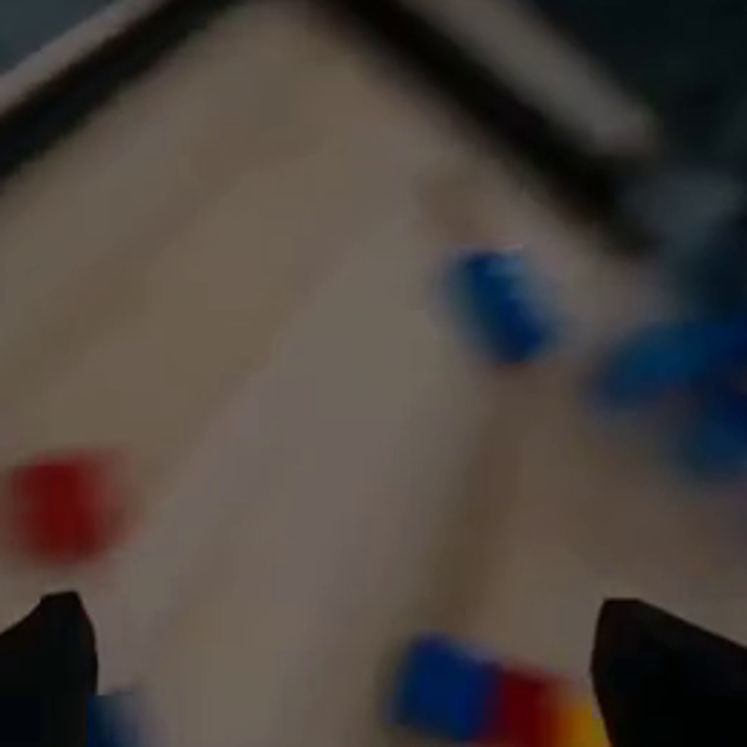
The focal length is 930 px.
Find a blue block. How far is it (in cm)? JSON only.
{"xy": [446, 679], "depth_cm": 35.8}
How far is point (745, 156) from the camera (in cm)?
67.6
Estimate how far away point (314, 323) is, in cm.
45.1
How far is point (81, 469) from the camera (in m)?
0.326
